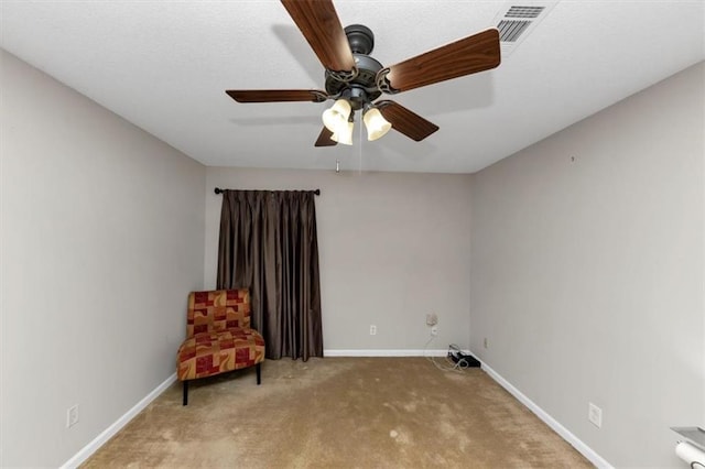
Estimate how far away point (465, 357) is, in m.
3.54
